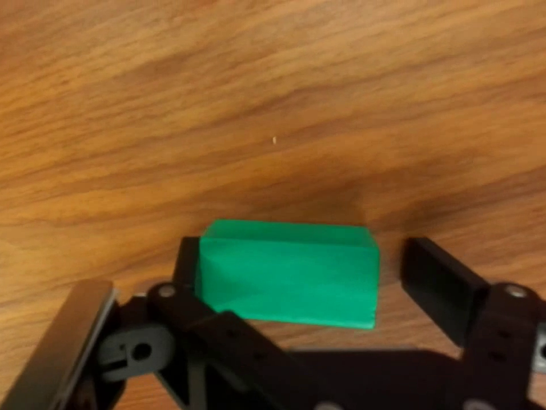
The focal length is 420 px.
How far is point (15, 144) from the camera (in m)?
0.181
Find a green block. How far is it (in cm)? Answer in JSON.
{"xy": [289, 283], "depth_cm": 14.7}
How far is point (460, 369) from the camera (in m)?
0.080
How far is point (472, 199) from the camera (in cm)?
15.4
